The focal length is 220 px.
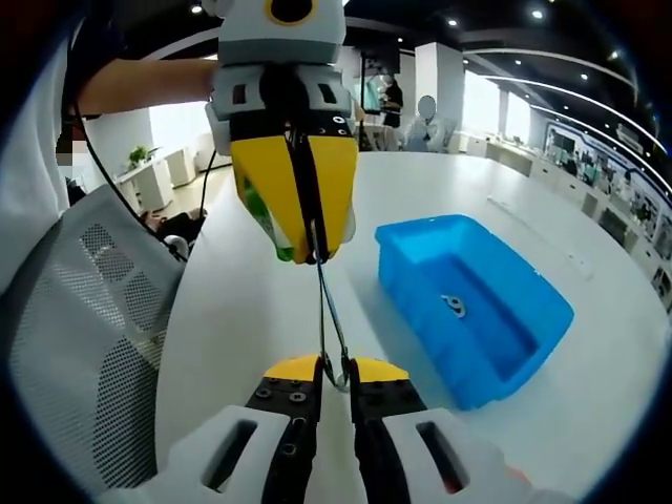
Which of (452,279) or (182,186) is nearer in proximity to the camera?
(452,279)

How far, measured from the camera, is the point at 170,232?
2.292 ft

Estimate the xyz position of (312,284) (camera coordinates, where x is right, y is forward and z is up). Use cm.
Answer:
(-2.5, 21.5, -2.7)

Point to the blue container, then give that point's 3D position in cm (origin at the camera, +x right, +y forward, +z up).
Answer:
[508, 362], at (14.0, 12.7, -8.7)

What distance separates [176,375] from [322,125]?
0.204 metres

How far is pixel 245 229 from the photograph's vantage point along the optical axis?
0.307 m

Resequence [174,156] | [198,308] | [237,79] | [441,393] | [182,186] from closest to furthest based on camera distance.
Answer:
[237,79]
[441,393]
[198,308]
[174,156]
[182,186]

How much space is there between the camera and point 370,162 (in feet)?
1.982

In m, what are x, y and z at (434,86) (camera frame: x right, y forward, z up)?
(1.695, 2.798, 3.018)

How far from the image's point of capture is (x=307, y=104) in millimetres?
92

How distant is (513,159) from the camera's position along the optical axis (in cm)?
211.1

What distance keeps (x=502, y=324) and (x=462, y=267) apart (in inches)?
3.31

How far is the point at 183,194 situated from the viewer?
2.743m

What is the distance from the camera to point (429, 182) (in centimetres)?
46.7

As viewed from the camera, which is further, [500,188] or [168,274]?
[500,188]

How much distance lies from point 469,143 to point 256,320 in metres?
3.483

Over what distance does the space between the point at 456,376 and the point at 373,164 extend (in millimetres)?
584

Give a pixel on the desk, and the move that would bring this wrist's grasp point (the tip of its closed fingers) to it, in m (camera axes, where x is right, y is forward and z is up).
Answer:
[237, 314], offset (-0.096, 0.058, 0.009)

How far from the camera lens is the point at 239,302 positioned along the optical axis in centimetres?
19.4

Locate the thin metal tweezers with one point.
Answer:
(324, 306)
